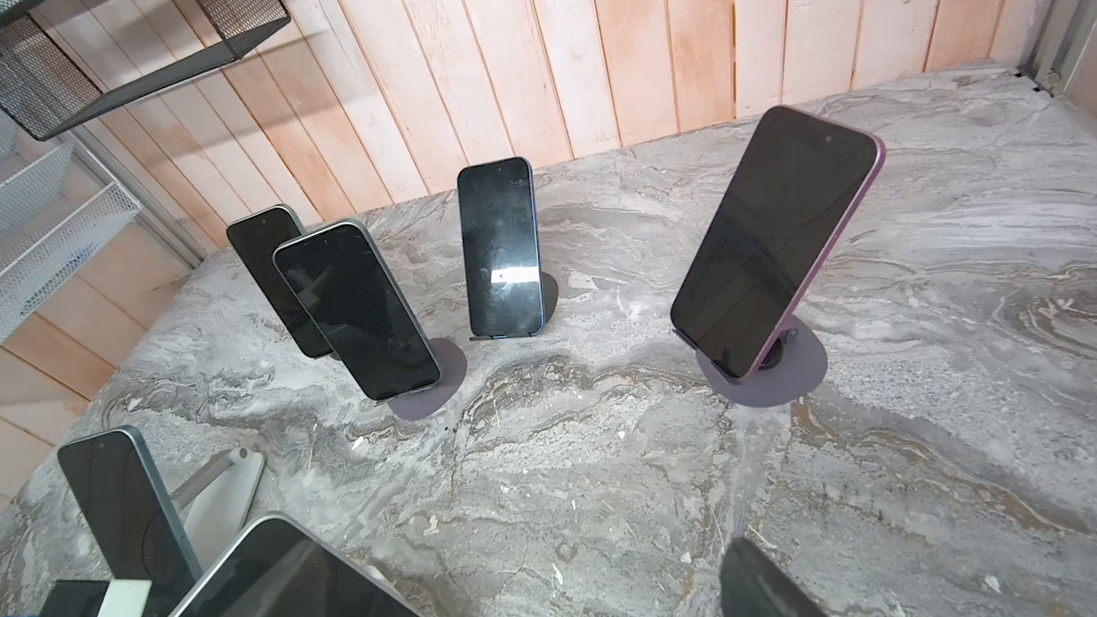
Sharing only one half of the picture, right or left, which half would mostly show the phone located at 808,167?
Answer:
Right.
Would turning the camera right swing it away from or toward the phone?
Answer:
Toward.
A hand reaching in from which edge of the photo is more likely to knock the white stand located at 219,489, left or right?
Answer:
Left.
